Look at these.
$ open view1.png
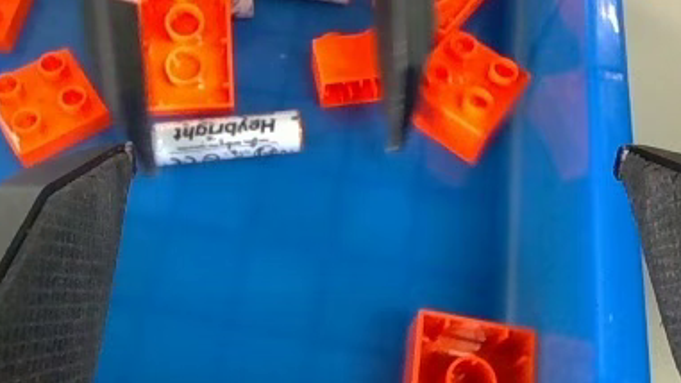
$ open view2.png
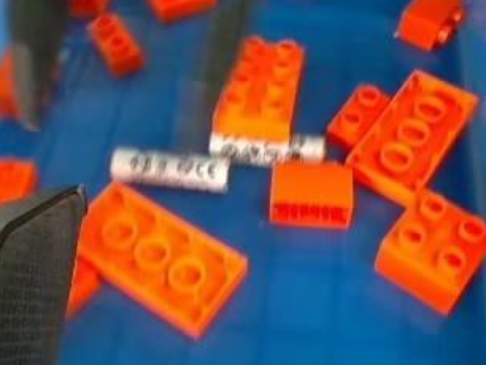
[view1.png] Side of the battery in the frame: left.
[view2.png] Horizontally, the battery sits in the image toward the left.
